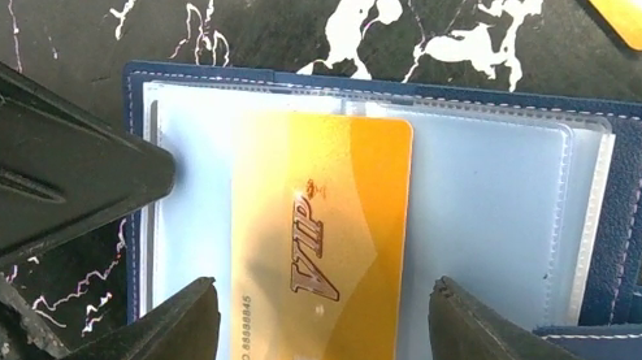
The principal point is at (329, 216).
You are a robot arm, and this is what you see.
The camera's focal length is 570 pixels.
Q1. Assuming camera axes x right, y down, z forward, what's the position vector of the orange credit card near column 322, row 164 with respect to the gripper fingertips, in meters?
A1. 0.000, -0.033, 0.001

